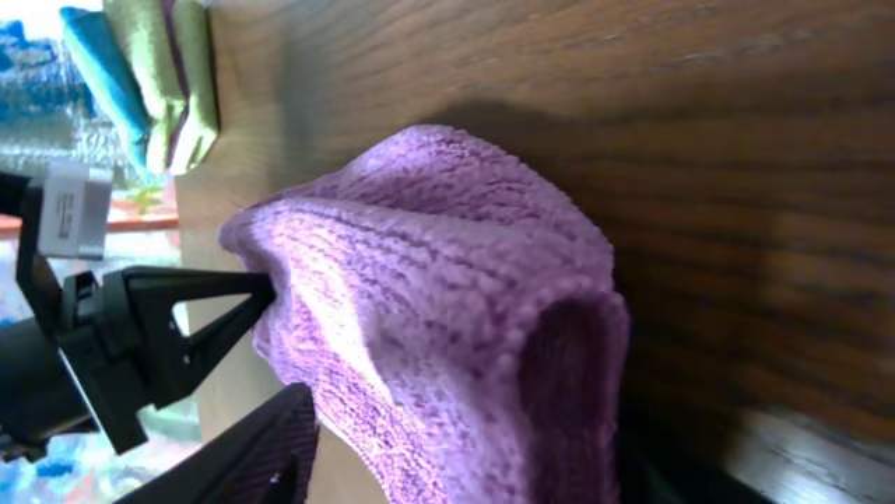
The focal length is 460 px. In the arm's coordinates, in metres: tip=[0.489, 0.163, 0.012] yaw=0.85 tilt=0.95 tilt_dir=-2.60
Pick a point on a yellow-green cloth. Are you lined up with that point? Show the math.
Yellow-green cloth: at (165, 105)
Where the gripper would land if it went straight down: (533, 380)
Offset right in the image ~ -0.399 m
Offset up in the image ~ 0.104 m
Image right, in the arm's axes = (cos(yaw), sin(yaw)) = (cos(0.85), sin(0.85)) = (0.660, 0.751)
Image up, in the arm's axes = (-sin(yaw), cos(yaw)) = (-0.751, 0.660)
Move = offset right * image right + offset up * image up = -0.399 * (0.660, 0.751) + 0.104 * (-0.751, 0.660) = (-0.341, -0.231) m
Target = tip + move = (0.489, 0.163) + (-0.341, -0.231) = (0.148, -0.068) m
Length of the move = sqrt((-0.341)**2 + (-0.231)**2) = 0.412 m
Lined up (within 0.02 m)? 0.412 >= 0.02, so no
